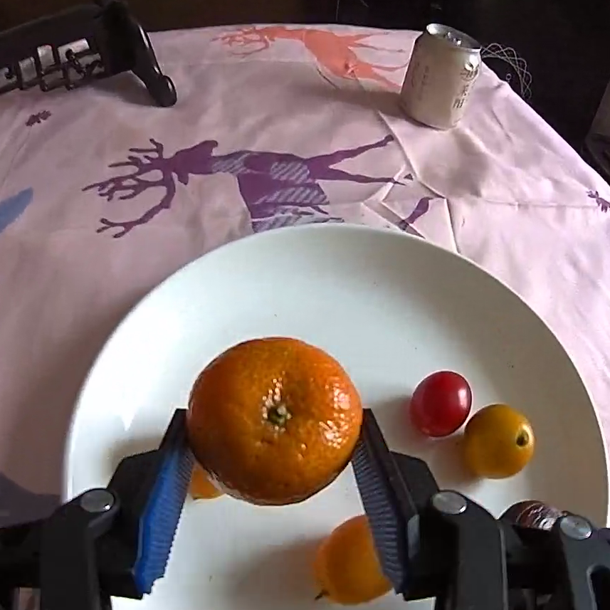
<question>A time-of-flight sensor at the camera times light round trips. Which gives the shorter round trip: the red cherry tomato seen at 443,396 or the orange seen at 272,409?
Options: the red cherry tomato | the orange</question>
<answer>the orange</answer>
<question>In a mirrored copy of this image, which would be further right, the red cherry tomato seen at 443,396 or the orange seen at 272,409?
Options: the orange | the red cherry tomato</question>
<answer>the orange</answer>
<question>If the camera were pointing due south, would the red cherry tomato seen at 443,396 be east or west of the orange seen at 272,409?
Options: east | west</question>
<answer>west</answer>
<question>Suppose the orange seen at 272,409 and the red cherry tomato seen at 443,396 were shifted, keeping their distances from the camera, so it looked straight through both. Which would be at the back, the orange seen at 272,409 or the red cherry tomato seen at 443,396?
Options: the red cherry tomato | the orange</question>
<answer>the red cherry tomato</answer>
